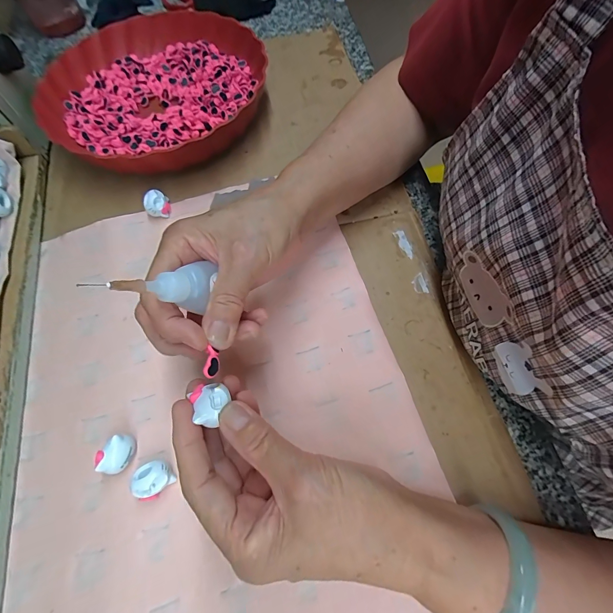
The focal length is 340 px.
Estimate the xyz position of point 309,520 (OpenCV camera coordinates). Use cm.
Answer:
(0.2, 9.5, 15.0)

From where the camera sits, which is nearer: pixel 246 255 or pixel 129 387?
pixel 246 255

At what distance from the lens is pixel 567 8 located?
0.143 metres

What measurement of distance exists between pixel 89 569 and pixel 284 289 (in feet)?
0.765

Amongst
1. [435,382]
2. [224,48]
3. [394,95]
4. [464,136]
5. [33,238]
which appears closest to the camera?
[464,136]

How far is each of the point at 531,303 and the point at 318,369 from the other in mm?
151

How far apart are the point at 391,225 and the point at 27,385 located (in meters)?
0.343

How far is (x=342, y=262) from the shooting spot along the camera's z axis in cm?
30.6

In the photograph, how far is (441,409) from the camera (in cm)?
24.8

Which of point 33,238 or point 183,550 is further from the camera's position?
point 33,238

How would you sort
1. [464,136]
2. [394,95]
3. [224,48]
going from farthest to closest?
[224,48]
[394,95]
[464,136]

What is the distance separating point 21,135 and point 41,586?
0.390 metres

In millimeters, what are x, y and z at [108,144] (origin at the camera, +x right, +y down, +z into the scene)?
(-218, -180, 372)

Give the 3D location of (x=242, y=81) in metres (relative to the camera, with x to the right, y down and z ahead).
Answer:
(-0.074, -0.263, 0.390)

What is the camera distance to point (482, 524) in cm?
17.7

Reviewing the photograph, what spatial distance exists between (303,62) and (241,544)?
0.518 m

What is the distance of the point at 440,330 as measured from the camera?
0.275m

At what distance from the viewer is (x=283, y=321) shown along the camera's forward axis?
284 mm

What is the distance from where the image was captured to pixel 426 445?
23.9 cm

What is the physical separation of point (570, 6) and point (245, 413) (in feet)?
0.794

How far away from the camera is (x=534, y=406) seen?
196 mm

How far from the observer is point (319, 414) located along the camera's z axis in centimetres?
25.1

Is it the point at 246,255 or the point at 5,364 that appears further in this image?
the point at 5,364
